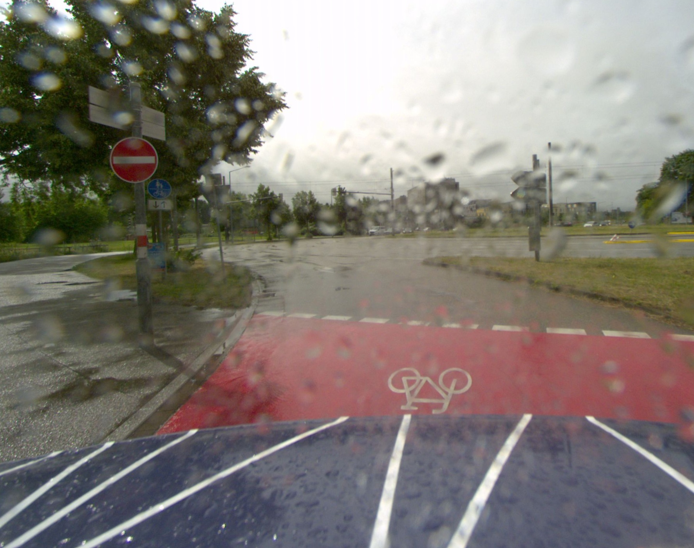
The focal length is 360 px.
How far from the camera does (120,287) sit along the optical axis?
12235mm

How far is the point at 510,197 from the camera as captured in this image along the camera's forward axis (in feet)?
32.0

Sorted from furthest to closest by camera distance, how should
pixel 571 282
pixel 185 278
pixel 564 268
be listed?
pixel 185 278 → pixel 564 268 → pixel 571 282

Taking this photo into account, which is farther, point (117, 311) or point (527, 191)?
point (527, 191)

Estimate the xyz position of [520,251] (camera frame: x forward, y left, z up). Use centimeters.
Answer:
(1651, -865, 110)

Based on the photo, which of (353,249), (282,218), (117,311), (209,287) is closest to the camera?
(117,311)

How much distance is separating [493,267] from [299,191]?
62.0 meters

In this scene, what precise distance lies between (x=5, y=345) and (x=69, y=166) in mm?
6211

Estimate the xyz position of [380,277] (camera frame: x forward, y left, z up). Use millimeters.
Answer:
(11447, -1143, -101)

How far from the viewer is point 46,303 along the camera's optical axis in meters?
10.3

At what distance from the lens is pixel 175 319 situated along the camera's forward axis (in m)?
7.54

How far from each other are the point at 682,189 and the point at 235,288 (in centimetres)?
9240

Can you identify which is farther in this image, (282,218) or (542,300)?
(282,218)

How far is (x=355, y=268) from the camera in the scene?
46.5ft

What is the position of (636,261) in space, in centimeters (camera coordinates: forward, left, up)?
(1004, -927, 35)

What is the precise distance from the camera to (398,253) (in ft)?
67.3

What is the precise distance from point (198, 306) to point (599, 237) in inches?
950

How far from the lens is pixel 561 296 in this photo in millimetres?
6648

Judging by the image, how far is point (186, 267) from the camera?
50.3 ft

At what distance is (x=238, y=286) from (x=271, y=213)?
167ft

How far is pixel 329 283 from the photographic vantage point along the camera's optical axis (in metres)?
10.8

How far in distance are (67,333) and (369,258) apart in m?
12.2

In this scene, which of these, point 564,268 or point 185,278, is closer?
point 564,268
